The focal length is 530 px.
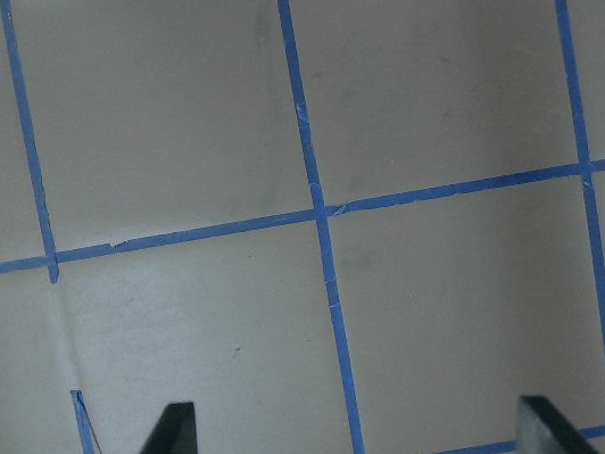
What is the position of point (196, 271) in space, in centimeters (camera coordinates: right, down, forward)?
(-9.6, 4.0, 48.2)

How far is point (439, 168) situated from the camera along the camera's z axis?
1.537ft

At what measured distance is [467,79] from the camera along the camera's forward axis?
1.515 ft

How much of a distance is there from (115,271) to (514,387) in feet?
1.241

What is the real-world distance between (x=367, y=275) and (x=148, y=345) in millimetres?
210

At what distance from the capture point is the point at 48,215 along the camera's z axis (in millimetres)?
483

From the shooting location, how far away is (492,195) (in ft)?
1.537

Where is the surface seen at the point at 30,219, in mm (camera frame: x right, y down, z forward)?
(-246, -7, 483)

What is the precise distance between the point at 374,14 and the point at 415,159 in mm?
132

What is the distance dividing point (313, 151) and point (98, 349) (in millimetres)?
267

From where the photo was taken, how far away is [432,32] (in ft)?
1.509

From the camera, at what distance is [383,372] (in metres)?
0.483

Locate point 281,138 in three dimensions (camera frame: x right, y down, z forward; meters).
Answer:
(-0.019, -0.079, 0.471)

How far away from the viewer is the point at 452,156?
1.533 ft

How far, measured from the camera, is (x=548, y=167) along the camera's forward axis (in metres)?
0.465

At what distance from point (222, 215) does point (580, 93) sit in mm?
335

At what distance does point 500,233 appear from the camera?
471 millimetres

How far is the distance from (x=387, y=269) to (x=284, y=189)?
0.117 meters

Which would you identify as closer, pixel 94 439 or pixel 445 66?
pixel 445 66
